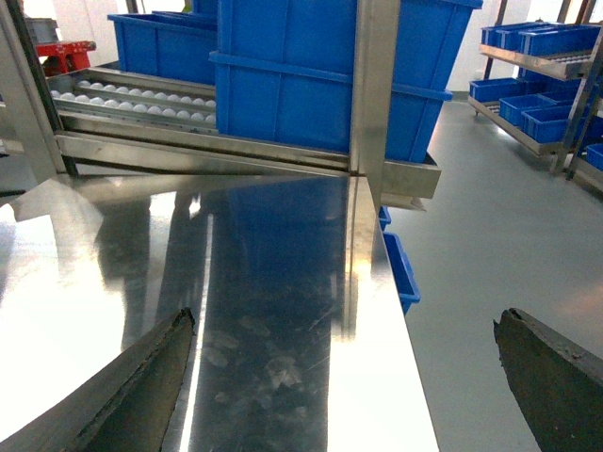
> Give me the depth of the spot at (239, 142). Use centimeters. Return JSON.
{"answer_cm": 76.4}
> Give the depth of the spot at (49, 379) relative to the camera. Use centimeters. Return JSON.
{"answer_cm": 33.0}
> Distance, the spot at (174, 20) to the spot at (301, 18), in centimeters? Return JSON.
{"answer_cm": 76.9}
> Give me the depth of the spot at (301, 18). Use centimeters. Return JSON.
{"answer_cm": 69.1}
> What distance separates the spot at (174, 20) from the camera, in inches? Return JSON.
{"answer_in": 49.0}
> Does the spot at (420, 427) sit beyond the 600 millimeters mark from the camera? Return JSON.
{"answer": false}
